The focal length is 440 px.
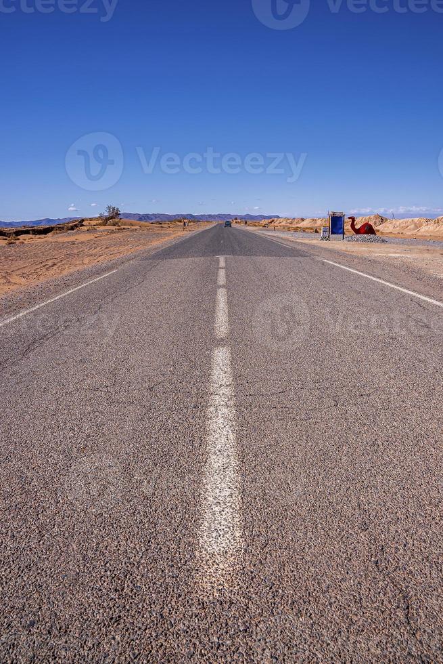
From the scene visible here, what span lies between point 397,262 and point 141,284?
903cm

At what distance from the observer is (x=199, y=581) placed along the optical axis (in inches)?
70.0

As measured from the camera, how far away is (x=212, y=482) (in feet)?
7.93

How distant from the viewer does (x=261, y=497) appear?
2.29 metres

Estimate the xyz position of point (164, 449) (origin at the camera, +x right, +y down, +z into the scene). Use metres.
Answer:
(-0.36, 0.74, 2.76)

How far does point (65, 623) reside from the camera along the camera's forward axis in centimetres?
162

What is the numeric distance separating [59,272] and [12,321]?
9.23 meters

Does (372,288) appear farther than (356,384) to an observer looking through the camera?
Yes

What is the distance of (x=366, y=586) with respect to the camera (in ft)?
5.71

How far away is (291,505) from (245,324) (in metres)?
3.91

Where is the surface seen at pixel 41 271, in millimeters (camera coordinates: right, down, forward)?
(-6574, -2212, 16016)

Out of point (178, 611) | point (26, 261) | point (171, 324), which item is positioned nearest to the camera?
point (178, 611)

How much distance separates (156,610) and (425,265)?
44.7 ft

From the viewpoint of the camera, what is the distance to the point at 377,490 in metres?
2.33

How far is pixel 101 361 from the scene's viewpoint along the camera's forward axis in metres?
4.60

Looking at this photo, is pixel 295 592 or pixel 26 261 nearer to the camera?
pixel 295 592

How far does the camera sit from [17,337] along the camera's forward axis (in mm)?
5754

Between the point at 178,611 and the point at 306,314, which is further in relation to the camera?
the point at 306,314

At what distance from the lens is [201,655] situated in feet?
4.88

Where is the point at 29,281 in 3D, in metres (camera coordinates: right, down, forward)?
(-5.79, -1.52, 13.21)

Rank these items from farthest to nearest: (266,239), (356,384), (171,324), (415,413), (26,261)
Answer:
(266,239)
(26,261)
(171,324)
(356,384)
(415,413)

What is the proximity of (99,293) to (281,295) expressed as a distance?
3793mm

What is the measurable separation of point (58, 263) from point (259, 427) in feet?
58.4
